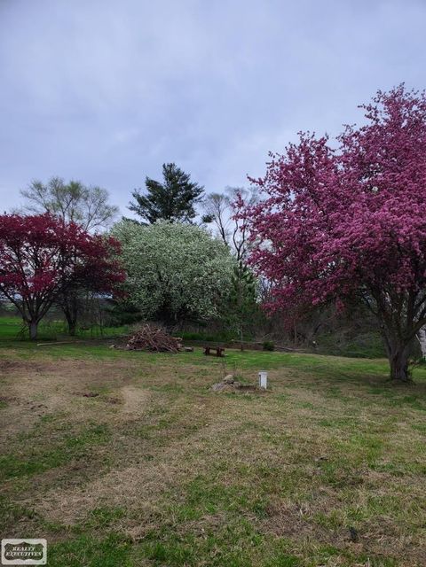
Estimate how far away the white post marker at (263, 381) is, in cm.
714.1
